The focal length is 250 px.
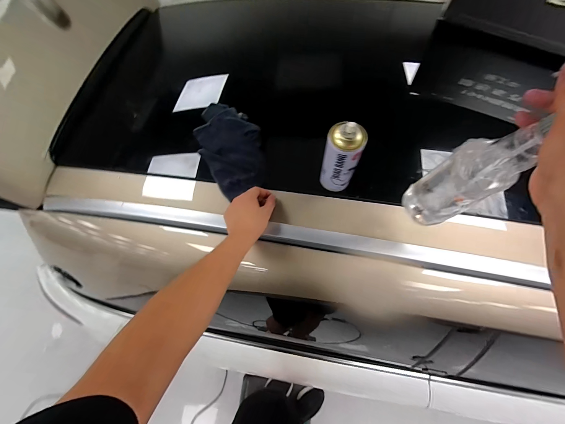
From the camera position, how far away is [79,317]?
145.5 cm

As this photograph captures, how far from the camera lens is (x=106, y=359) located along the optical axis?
0.27 meters

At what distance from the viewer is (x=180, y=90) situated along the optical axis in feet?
5.16

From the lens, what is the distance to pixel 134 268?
1.74 metres

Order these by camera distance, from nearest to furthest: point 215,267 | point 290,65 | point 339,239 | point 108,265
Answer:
point 215,267, point 339,239, point 108,265, point 290,65

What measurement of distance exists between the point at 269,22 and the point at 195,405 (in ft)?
8.49

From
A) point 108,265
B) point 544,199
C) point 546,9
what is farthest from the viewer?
point 108,265

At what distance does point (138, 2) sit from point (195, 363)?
2.08 meters

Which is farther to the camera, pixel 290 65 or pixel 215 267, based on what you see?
pixel 290 65

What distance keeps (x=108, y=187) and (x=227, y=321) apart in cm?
85.6

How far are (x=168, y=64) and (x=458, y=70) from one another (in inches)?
57.35

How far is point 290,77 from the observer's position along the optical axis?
1.83 m

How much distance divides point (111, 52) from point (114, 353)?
1016 millimetres

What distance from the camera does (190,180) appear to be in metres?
1.66

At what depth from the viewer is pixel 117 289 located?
1683 millimetres

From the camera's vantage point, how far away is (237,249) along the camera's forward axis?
0.43 m

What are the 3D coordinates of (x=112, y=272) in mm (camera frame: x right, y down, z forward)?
(-1102, 391, 1609)

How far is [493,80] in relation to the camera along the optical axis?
35.34 inches

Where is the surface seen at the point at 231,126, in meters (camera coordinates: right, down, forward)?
(-0.124, -0.210, 0.604)

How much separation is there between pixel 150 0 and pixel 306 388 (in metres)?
2.01

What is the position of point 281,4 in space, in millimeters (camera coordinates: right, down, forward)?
(-6, -1253, 1491)

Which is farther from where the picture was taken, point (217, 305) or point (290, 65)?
point (290, 65)

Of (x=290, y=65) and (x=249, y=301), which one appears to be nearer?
(x=249, y=301)
